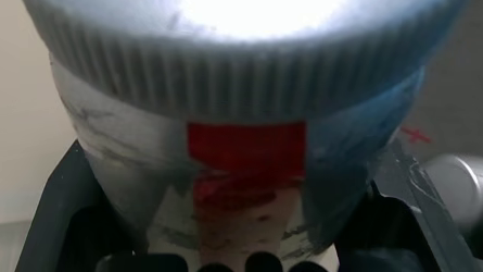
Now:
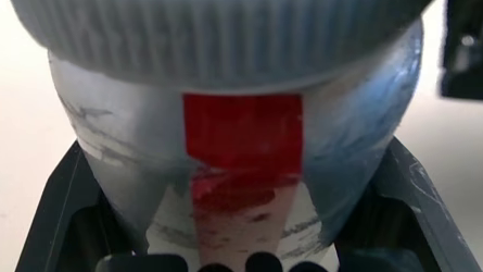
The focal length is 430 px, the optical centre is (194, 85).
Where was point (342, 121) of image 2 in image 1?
moved
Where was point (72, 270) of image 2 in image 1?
on the gripper
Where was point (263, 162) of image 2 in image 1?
moved
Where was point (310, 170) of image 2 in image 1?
on the gripper
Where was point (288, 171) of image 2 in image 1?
on the gripper
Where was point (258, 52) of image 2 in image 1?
moved
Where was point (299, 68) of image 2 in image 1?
moved
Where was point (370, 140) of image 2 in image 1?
on the gripper
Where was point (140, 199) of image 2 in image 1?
on the gripper
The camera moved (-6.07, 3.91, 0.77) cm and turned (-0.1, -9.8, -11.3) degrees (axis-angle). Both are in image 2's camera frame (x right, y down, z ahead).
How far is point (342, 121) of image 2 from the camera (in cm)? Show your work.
In image 1: it moved, so can't triangulate
Depth by eye ≈ 6.1 cm
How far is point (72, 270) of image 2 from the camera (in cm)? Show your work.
In image 1: it moves with the camera, so can't triangulate
Depth by eye ≈ 7.7 cm
